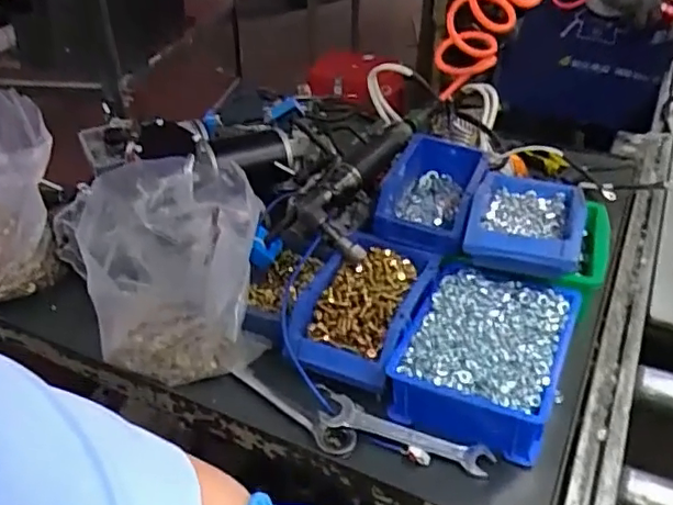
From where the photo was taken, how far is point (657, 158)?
1062 millimetres

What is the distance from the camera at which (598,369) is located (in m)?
0.68

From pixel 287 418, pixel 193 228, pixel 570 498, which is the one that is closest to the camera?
pixel 570 498

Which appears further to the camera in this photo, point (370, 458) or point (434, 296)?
point (434, 296)

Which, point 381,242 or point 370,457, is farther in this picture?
point 381,242

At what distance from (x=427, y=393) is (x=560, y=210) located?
0.30m

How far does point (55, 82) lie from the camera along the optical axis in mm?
2146

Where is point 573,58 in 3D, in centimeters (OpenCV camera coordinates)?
(56.4, -46.1, 148.4)

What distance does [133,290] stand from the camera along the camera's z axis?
66.1 centimetres

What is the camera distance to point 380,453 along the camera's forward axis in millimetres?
569

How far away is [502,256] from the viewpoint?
644 mm

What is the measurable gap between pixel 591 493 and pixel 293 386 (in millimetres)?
292

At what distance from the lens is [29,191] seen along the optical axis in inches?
27.46

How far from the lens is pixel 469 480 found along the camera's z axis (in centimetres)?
54.7

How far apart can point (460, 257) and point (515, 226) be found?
0.222 ft

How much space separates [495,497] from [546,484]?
1.88 inches

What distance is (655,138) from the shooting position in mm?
1113

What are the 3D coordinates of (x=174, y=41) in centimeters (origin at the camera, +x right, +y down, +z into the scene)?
(-60.9, -79.2, 233.8)

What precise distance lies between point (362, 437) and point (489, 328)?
0.528 ft

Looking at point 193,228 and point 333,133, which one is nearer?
point 193,228

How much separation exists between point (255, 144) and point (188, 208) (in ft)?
0.81

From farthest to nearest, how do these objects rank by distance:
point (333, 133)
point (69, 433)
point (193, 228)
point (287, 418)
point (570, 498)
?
1. point (333, 133)
2. point (193, 228)
3. point (287, 418)
4. point (570, 498)
5. point (69, 433)

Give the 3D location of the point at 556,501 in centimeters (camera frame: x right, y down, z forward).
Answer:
(18.8, 21.3, 53.4)
